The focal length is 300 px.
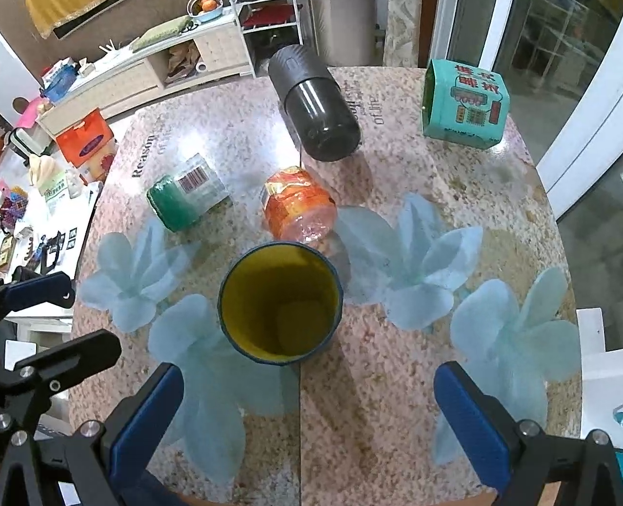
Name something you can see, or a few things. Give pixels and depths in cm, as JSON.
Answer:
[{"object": "dark cylinder", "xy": [315, 107], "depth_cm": 29.7}]

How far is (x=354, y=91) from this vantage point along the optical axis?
0.392 meters

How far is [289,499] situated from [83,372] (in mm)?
233

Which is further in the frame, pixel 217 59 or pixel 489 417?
pixel 217 59

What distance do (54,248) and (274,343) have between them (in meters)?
0.887

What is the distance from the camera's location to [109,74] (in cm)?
131.2

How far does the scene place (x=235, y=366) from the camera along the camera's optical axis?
0.877 ft

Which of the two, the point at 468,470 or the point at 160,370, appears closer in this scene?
the point at 160,370

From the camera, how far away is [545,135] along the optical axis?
1192 mm

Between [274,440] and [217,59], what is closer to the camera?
[274,440]

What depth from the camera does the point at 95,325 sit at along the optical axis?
0.300m

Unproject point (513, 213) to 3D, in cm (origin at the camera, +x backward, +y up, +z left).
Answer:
(-29.5, 5.2, -24.0)

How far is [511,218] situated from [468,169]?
0.259 feet

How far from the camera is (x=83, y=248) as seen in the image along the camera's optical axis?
0.669m

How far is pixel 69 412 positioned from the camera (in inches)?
10.18

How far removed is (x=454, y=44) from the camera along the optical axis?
117.8 cm

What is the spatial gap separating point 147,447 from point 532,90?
88.03 inches

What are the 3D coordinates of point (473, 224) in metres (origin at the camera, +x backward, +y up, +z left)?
(-0.295, 0.034, -0.178)
